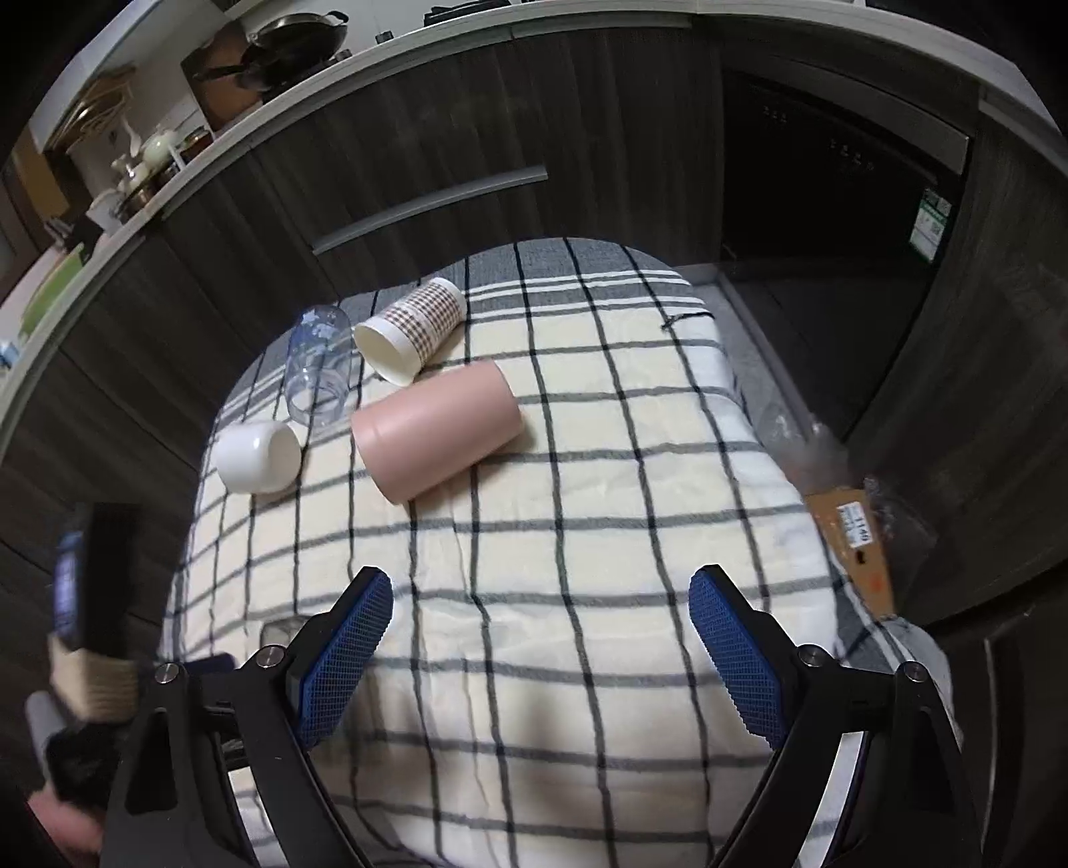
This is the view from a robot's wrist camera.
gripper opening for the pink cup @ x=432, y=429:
2.6 in
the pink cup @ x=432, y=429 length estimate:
4.1 in
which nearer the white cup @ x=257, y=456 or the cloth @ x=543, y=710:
the cloth
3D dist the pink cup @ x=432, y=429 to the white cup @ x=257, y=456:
6.7 in
